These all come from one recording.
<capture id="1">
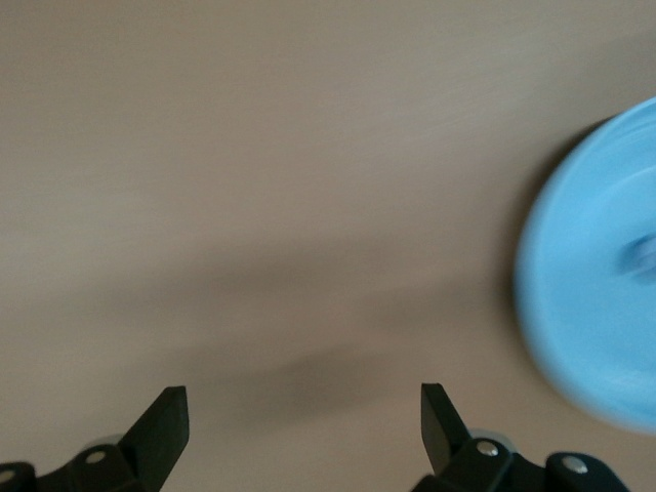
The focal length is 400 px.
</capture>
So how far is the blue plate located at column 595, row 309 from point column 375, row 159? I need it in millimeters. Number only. 162
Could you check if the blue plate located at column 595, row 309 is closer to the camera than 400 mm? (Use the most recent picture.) Yes.
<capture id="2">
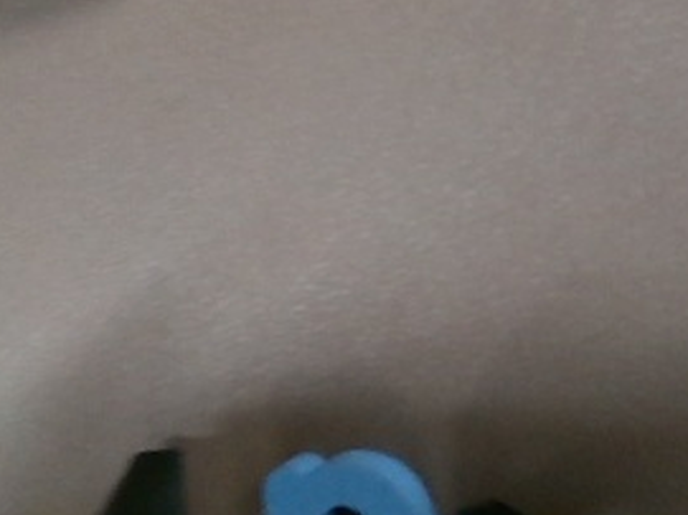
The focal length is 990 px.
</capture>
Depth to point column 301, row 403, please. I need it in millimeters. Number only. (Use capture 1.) 260
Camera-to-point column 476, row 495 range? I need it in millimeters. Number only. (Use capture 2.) 145
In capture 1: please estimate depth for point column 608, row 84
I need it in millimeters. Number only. 226
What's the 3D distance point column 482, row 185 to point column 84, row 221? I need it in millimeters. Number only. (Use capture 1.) 246
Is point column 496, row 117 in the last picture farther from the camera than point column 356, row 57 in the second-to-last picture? No.
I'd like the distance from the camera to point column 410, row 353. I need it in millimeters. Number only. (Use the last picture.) 145
